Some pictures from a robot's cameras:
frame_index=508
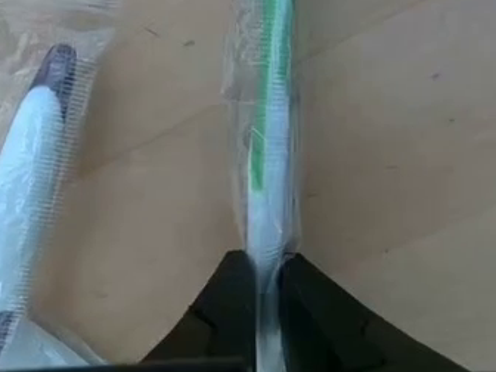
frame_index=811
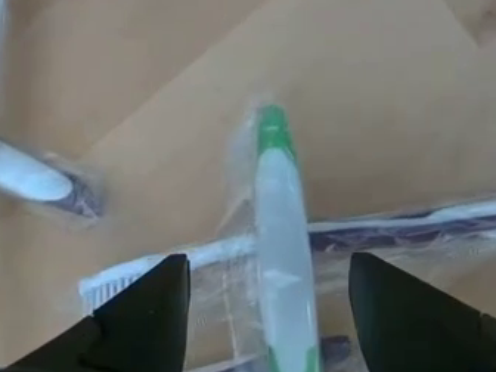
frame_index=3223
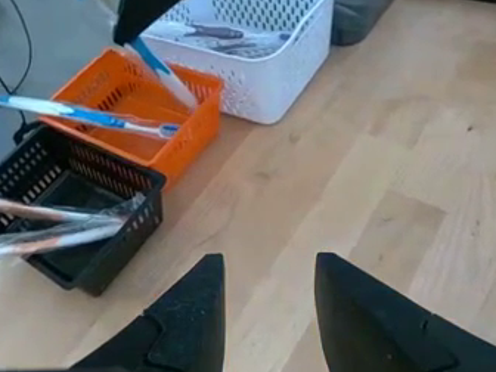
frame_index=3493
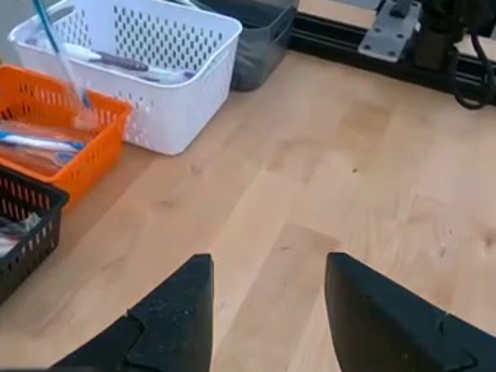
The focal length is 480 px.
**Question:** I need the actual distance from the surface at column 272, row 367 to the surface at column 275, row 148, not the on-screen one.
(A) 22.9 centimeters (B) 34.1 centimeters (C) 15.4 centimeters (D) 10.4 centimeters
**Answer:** A

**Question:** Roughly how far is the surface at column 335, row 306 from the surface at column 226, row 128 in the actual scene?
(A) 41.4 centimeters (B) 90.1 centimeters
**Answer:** A

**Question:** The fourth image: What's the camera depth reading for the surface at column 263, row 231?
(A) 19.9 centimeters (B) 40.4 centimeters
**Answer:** B

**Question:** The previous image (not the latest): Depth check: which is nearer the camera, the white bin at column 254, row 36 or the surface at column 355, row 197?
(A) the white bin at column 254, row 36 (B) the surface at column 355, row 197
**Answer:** B

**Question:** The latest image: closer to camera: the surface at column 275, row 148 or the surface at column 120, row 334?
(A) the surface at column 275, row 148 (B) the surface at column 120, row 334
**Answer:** B

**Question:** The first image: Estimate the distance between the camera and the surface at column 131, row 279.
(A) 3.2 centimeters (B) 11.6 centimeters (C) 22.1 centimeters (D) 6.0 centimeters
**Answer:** B

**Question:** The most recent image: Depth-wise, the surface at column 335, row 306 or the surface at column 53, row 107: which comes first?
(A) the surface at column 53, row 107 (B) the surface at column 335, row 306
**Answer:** B

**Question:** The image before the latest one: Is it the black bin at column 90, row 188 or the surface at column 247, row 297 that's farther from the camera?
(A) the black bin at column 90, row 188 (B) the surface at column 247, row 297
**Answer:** A

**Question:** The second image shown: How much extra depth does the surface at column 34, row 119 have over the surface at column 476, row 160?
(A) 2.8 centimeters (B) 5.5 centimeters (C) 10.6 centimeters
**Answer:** A

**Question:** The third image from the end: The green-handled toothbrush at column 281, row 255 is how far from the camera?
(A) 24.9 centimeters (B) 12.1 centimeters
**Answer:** B

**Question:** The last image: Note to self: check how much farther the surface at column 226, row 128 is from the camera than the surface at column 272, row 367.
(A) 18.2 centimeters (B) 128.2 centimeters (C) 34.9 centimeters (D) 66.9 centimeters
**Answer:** A

